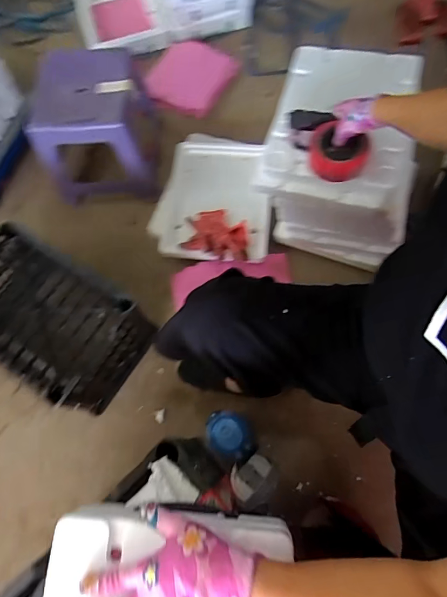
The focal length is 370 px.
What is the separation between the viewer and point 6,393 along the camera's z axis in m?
0.891

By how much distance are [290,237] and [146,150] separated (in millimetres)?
458

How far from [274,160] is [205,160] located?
1.143 feet

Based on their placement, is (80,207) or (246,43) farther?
(246,43)

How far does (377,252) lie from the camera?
88.6 centimetres

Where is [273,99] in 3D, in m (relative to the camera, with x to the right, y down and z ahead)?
(0.159, -0.635, 1.195)

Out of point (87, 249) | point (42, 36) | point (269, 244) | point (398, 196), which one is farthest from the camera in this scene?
point (42, 36)

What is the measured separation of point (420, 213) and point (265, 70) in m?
0.693

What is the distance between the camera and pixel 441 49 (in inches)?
47.18

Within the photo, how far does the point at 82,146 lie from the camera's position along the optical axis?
889mm

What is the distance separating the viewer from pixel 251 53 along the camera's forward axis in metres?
1.284

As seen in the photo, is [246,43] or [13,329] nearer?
[13,329]

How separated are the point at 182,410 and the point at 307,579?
542 mm

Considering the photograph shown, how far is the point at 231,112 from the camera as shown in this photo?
1.208 m

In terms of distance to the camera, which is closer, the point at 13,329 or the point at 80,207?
the point at 13,329

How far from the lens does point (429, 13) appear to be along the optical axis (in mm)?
1233

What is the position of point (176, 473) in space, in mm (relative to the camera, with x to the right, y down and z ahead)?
(-67, 250, 534)

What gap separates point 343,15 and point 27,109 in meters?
1.108

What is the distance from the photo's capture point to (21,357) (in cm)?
71.5

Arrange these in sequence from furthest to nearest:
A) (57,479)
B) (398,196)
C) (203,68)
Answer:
(203,68) > (57,479) > (398,196)

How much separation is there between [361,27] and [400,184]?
1021mm

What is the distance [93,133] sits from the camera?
0.862m

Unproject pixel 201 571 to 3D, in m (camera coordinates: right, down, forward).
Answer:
(-0.021, 0.259, 0.356)
